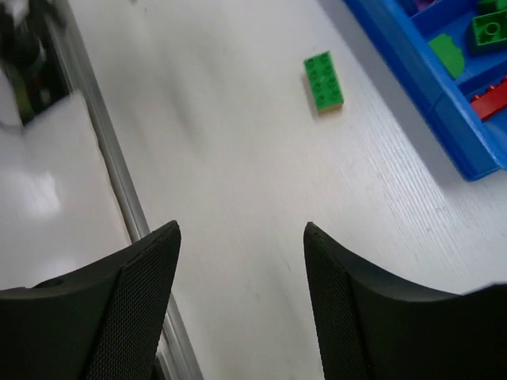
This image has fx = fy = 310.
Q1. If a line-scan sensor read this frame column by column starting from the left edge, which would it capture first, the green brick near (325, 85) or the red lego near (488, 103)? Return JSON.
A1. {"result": "the green brick"}

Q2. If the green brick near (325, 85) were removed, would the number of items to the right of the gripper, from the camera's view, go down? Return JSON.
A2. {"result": "yes"}

